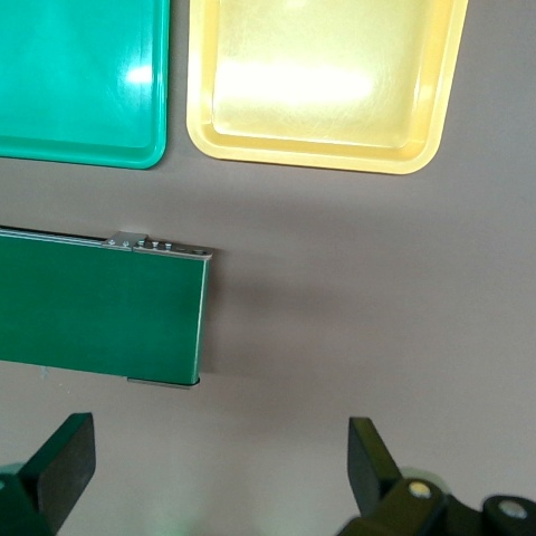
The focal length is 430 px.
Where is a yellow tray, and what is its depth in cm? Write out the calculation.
Pixel: (336, 84)
Edge pixels: (189, 86), (450, 86)
Size in pixels = 450 - 189 = 261 px
True size ≈ 26.5 cm
Distance = focal length × true size / size in pixels = 430 × 26.5 / 261 = 43.7 cm
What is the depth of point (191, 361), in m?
0.489
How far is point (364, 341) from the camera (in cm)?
54.0
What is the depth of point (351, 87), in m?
0.456
